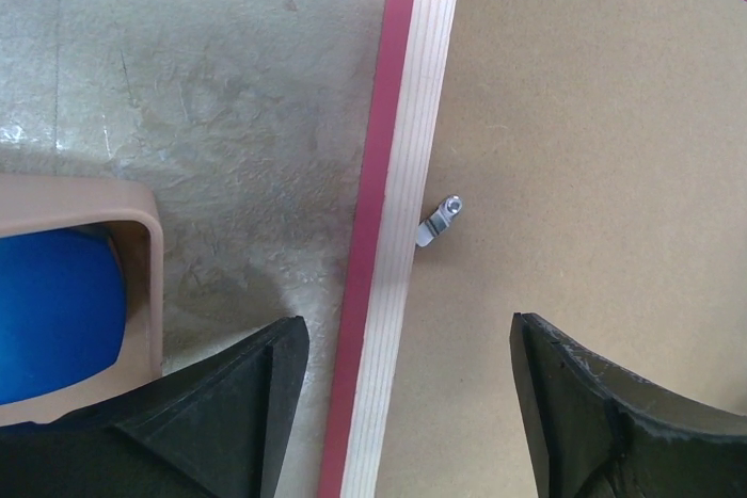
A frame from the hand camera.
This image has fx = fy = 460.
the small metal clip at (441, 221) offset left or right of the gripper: right by 1.0 centimeters
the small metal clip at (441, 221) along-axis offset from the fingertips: 4.0 centimeters
